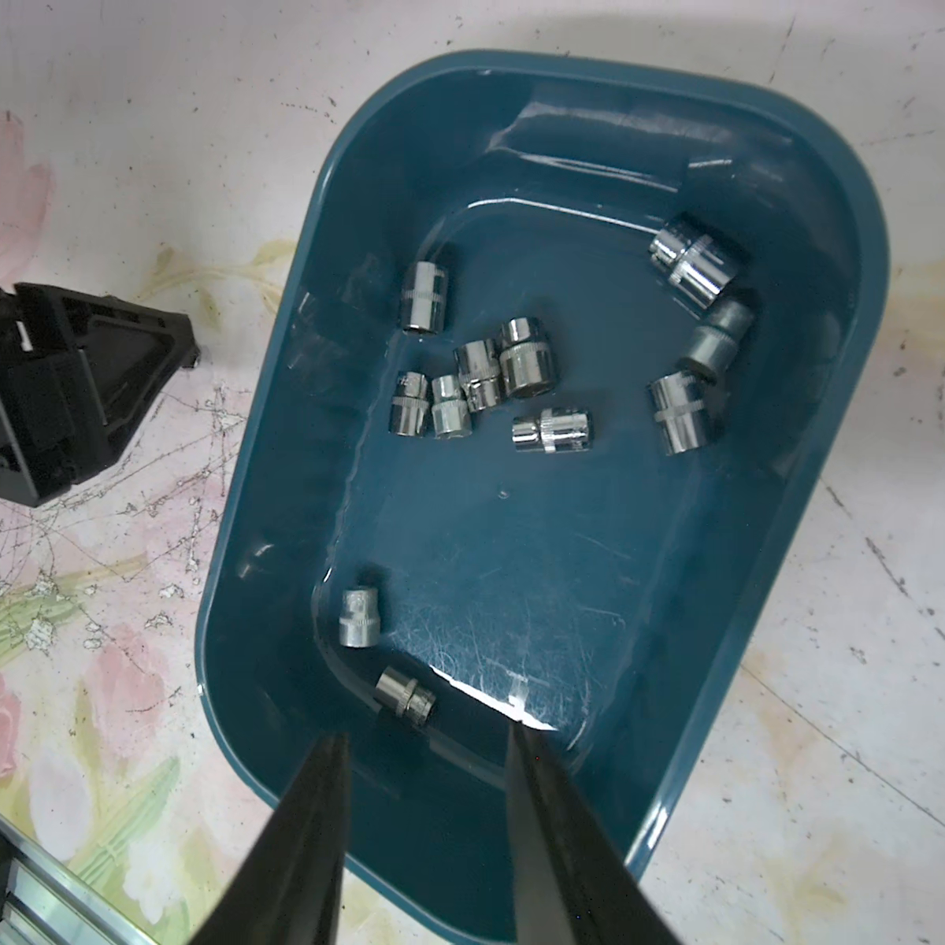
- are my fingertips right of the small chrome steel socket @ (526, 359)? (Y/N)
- N
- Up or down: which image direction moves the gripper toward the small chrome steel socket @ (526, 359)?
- up
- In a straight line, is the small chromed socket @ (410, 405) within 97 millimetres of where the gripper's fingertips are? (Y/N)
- N
